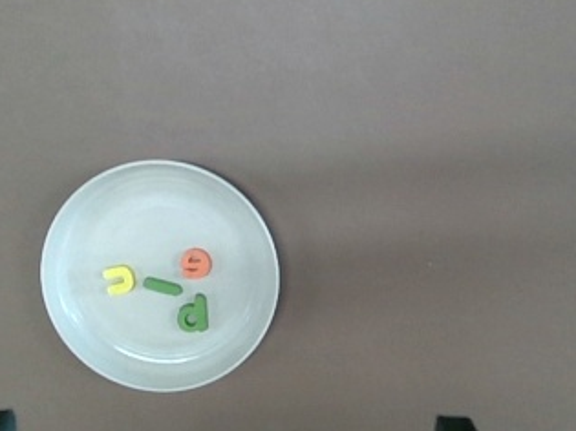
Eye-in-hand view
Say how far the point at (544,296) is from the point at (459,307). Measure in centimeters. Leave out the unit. 7.2
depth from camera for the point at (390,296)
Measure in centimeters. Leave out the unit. 61.4
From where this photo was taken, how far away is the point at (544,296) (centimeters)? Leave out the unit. 61.0
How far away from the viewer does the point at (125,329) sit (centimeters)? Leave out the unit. 62.1
